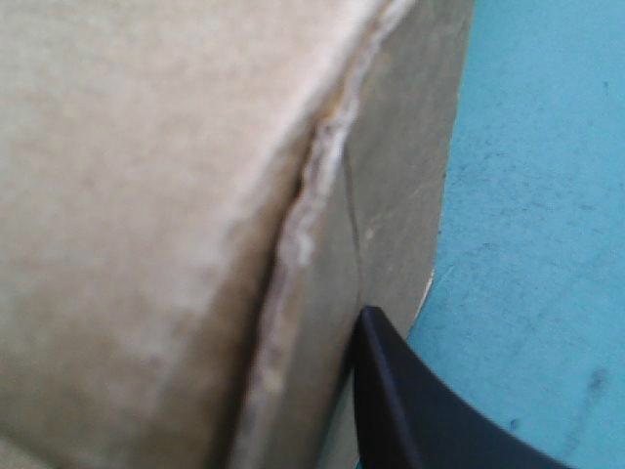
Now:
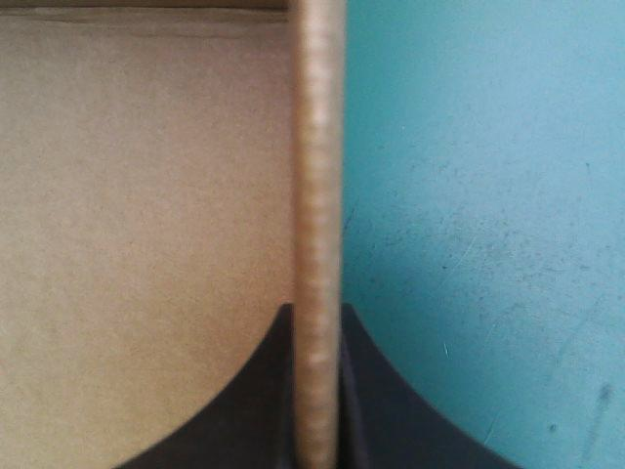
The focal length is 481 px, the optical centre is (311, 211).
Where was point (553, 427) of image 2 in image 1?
[514, 423]
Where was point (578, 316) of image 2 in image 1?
[570, 269]
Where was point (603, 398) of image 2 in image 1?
[593, 387]
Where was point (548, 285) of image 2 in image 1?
[533, 225]
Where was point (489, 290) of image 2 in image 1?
[452, 223]
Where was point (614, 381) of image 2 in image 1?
[612, 366]
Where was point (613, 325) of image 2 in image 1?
[619, 288]
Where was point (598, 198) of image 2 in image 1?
[614, 124]
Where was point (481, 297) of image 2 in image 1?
[440, 230]
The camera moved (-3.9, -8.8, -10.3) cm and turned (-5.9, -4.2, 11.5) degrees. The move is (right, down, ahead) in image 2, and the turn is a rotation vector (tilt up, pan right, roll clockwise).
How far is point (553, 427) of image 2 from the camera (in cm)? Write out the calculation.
Same point in image 1: (514, 423)
Lens distortion: small
With the camera's turn undone = (514, 423) rotated by (5.9, 4.2, -11.5) degrees = (583, 326)
Shift in y = 326 − 427 = -101 px
Pixels from centre = 326 − 211 = 115 px
Depth = (focal length × move down − pixels from centre × move ahead) / shift = (481 × (-8.8) − 115 × (-10.3)) / (-101) = (-4232.8 − (-1184.5)) / (-101) = -3048.3 / (-101) = 30.2 cm
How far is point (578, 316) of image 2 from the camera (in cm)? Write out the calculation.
Same point in image 1: (570, 269)
Lens distortion: small
With the camera's turn undone = (570, 269) rotated by (5.9, 4.2, -11.5) degrees = (619, 162)
Shift in y = 162 − 316 = -154 px
Pixels from centre = 162 − 211 = -49 px
Depth = (focal length × move down − pixels from centre × move ahead) / shift = (481 × (-8.8) − (-49) × (-10.3)) / (-154) = (-4232.8 − 504.7) / (-154) = -4737.5 / (-154) = 30.8 cm
